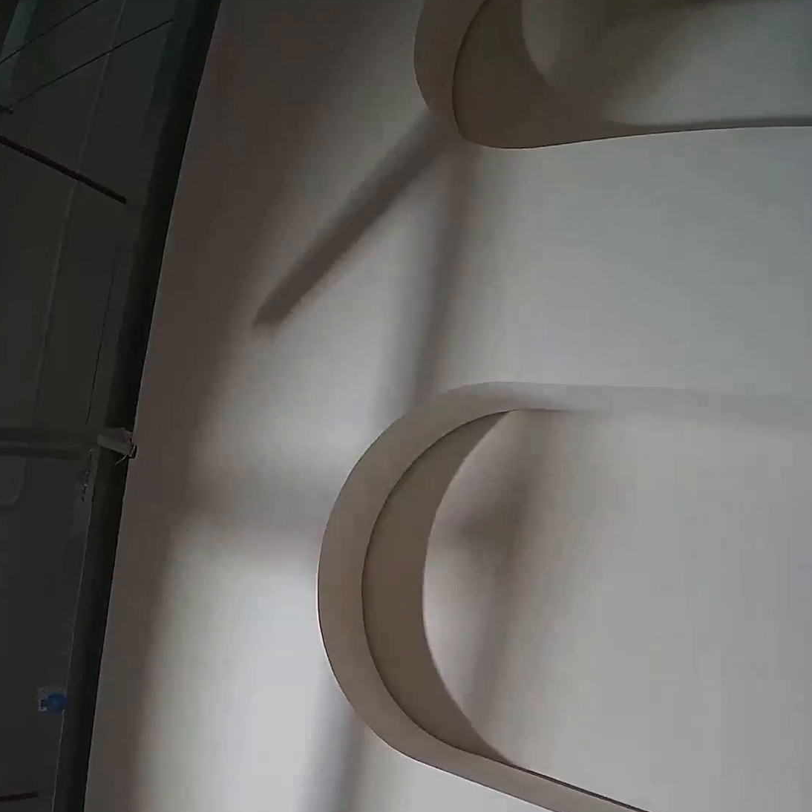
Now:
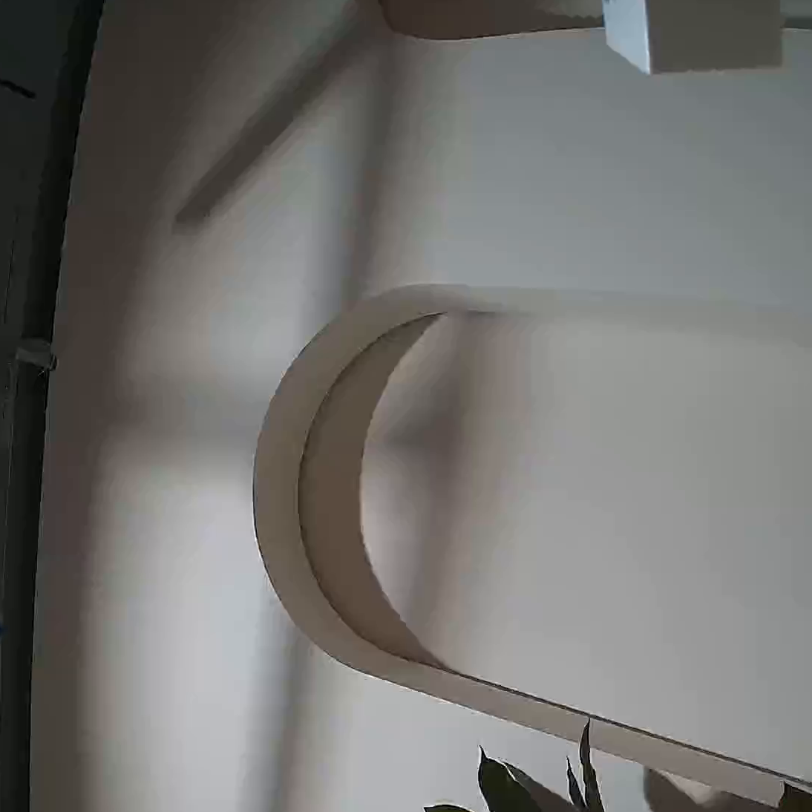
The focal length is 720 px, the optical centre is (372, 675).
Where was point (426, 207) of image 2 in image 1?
[496, 309]
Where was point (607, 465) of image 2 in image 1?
[673, 560]
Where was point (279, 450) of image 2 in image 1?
[344, 540]
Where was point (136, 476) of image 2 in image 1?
[204, 562]
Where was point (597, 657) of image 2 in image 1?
[663, 754]
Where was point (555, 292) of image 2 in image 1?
[622, 390]
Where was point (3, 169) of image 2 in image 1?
[94, 269]
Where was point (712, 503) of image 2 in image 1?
[782, 599]
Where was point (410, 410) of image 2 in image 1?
[475, 504]
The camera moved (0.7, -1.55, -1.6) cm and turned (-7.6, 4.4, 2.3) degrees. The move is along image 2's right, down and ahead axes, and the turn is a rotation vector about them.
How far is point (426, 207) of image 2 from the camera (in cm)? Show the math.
In image 1: (496, 309)
Lens distortion: too large to triangulate
Depth ≈ 134.0 cm
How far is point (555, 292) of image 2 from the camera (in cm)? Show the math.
In image 1: (622, 390)
Lens distortion: too large to triangulate
Depth ≈ 127.1 cm
